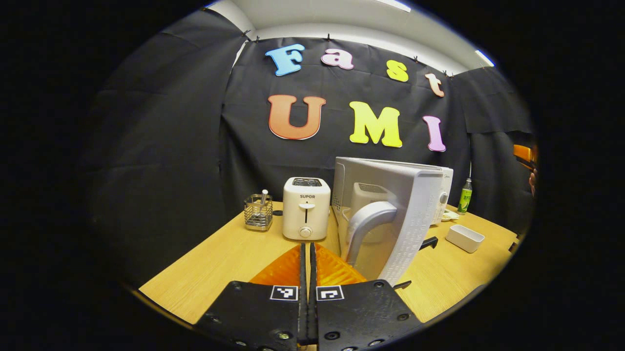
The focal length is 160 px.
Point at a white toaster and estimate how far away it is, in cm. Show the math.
Pixel: (306, 190)
Edge pixels: (283, 207), (329, 209)
Apparent span = √((329 − 283)² + (209 − 207)²) = 46 px
Actual span ≈ 11.5 cm
Depth = focal length × actual span ÷ apparent span = 160 × 11.5 ÷ 46 = 40.0 cm
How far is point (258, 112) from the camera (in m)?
0.721
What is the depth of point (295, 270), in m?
0.097
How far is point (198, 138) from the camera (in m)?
0.562
